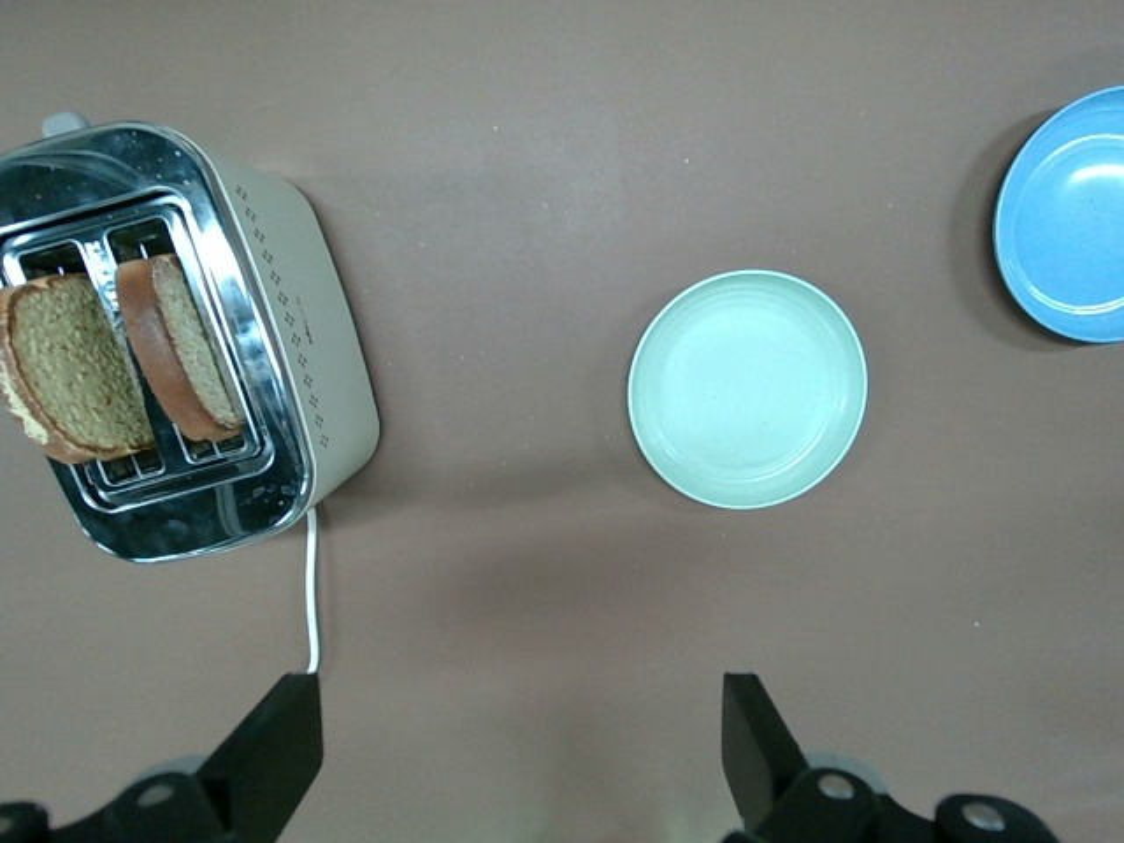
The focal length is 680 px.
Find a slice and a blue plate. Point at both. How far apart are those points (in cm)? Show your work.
Slice: pixel (67, 378), depth ≈ 37.3 cm
Blue plate: pixel (1059, 211), depth ≈ 55.3 cm
Difference across the image ≈ 69.7 cm
Depth difference = 55.3 - 37.3 = 18.0 cm
Straight-line distance = √(difference across the image² + depth difference²) = √(69.7² + 18.0²) = 72.0 cm
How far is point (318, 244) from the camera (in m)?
0.52
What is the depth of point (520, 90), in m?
0.54
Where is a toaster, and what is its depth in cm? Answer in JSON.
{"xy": [95, 197], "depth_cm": 37.3}
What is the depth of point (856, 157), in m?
0.55
